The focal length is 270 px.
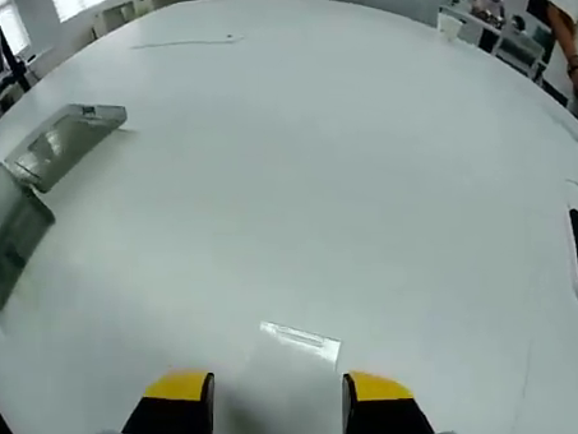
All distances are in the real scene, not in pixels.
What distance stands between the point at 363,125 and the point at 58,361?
0.318 meters

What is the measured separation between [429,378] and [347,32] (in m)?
0.570

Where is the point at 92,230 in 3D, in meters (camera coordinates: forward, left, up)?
(0.174, 0.155, -0.005)

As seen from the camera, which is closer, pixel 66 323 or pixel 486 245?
pixel 66 323

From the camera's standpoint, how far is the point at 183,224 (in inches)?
6.91

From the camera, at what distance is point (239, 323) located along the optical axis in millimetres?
138

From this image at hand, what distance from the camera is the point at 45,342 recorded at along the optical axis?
0.390 feet

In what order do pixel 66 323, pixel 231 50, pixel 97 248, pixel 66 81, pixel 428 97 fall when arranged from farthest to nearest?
pixel 66 81
pixel 231 50
pixel 428 97
pixel 97 248
pixel 66 323

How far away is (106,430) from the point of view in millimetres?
93

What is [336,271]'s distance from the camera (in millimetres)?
157

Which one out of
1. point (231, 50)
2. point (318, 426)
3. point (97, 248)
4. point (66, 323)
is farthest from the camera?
point (231, 50)

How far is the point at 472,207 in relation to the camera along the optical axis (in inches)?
7.52

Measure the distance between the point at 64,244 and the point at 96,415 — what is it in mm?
140

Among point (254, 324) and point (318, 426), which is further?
point (254, 324)

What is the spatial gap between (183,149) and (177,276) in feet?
0.395

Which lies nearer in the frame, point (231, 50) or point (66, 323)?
point (66, 323)

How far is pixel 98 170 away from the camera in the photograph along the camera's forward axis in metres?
0.214

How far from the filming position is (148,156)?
21.9 cm

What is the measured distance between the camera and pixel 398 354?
12.8 cm

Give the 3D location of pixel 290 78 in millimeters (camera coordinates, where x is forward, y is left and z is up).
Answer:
(297, -4, 168)

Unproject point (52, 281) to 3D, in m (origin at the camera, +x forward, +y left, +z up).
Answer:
(0.147, 0.185, -0.043)

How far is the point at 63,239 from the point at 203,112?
182mm

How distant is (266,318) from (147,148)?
0.632 feet
